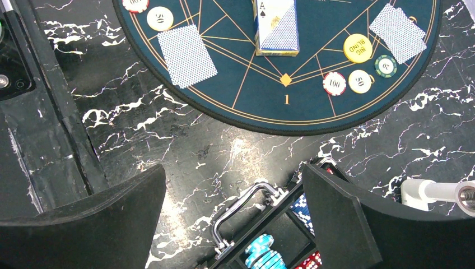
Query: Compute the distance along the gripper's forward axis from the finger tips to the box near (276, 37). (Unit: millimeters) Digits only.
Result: 277
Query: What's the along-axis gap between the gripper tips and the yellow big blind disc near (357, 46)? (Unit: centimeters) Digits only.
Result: 29.6
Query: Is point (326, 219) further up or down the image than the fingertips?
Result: down
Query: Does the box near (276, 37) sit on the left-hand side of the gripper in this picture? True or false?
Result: false
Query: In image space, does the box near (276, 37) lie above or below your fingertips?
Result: above
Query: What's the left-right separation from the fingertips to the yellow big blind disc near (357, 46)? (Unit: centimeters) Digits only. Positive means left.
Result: -20.8
